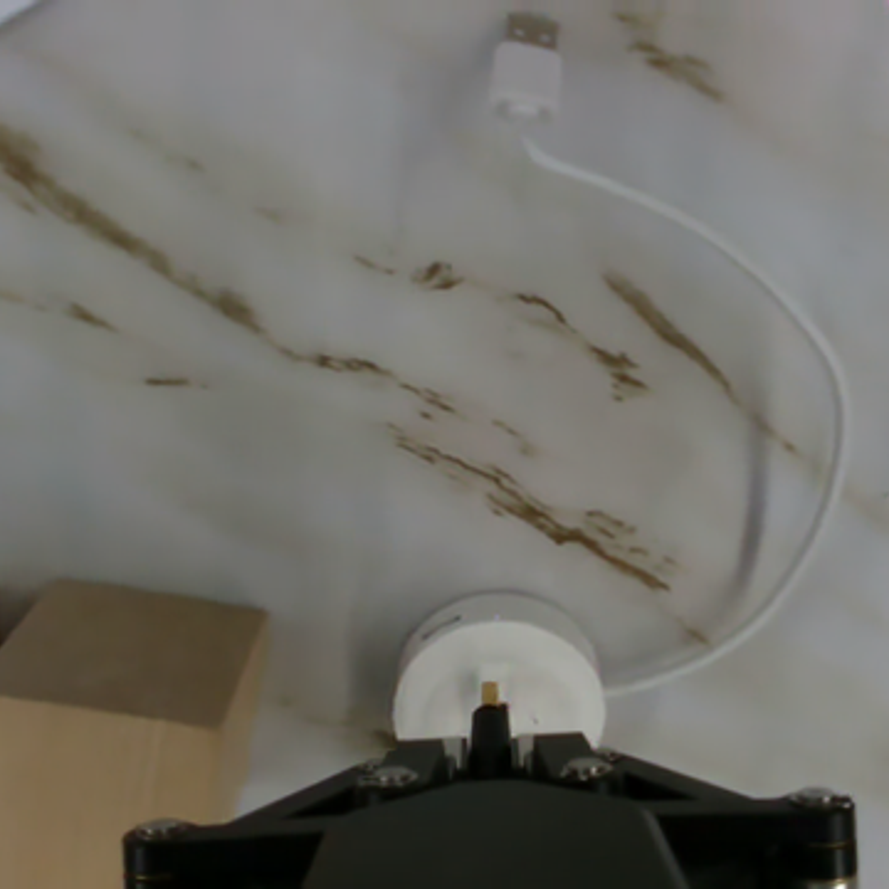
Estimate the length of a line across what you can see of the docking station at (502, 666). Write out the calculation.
Actual span ≈ 5.5 cm
Opposite edges: (400, 664), (597, 669)
Span in pixels = √((597 − 400)² + (669 − 664)²) = 197 px
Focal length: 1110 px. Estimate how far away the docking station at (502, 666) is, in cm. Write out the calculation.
Depth = focal length × actual span / span in pixels = 1110 × 5.5 / 197 = 31.0 cm
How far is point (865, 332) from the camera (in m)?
0.293
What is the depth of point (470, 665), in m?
0.304
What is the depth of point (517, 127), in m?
0.273
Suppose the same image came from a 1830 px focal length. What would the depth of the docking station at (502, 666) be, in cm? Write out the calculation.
Depth = focal length × actual span / span in pixels = 1830 × 5.5 / 197 = 51.1 cm
